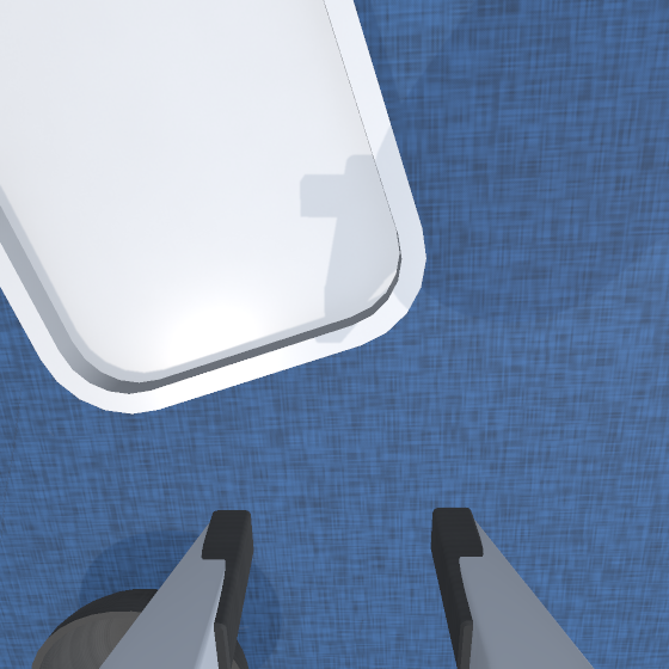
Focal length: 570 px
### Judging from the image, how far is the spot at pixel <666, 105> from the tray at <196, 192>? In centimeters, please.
14.5cm

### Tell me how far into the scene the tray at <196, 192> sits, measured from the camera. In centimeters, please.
18.2cm

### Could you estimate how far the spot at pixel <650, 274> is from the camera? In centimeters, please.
18.9cm

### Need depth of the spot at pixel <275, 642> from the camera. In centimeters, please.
24.7cm

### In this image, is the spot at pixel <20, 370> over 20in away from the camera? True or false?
false

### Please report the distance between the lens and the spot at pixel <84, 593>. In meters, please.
0.242m

